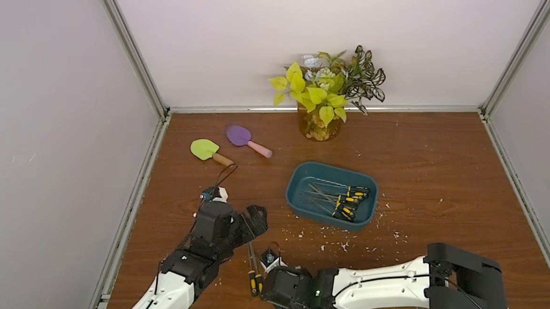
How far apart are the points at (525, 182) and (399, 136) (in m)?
0.41
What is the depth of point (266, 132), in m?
1.18
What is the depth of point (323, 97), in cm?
96.5
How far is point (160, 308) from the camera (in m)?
0.52
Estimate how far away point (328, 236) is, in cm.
93.4
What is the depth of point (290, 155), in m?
1.12
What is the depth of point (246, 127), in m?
1.18
